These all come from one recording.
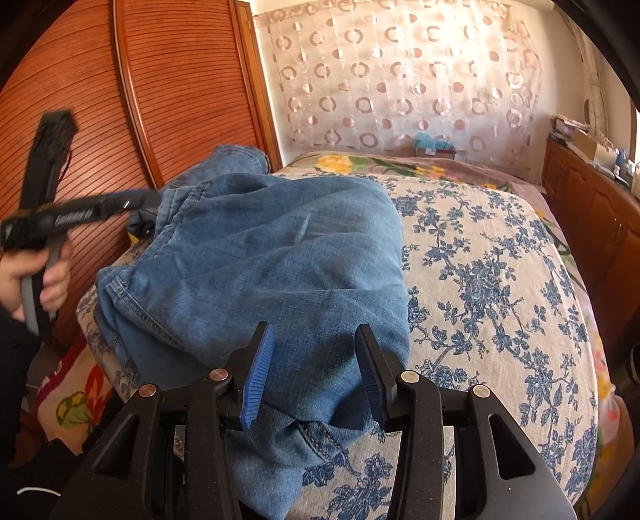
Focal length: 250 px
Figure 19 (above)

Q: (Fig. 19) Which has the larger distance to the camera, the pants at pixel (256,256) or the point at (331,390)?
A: pants at pixel (256,256)
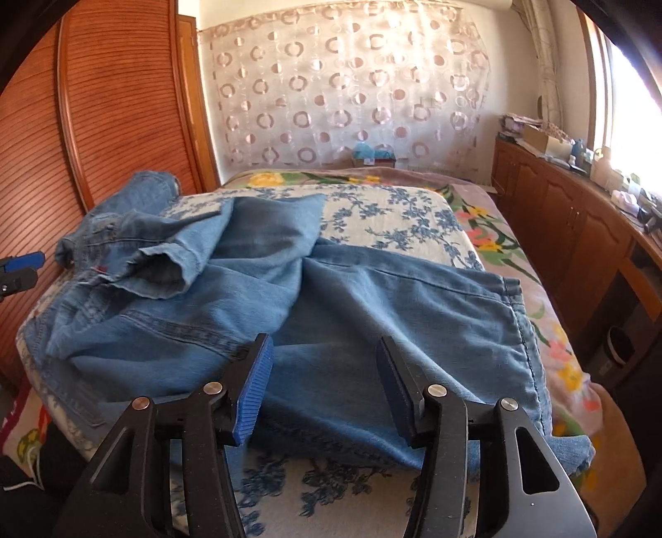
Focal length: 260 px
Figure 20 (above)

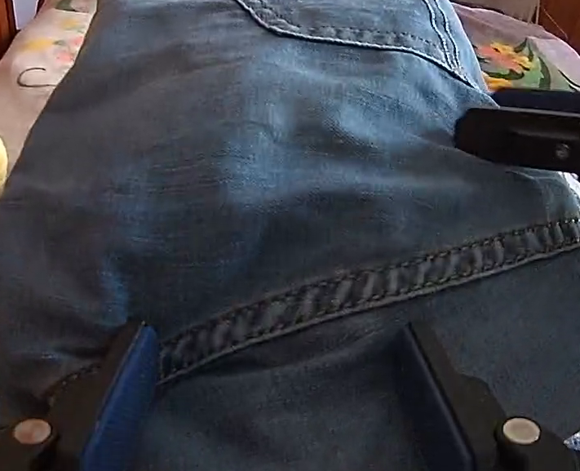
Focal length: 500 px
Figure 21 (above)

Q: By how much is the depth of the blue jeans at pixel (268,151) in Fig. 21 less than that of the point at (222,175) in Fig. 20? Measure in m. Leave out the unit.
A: 2.085
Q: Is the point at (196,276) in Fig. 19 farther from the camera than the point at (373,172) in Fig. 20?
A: no
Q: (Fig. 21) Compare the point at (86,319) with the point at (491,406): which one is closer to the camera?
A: point at (491,406)
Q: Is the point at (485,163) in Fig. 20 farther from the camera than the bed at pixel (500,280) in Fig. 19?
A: yes
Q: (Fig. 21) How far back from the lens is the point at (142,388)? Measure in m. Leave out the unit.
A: 0.100
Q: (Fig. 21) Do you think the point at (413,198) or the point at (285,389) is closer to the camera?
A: point at (285,389)
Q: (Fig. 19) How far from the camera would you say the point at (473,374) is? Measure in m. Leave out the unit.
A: 0.140
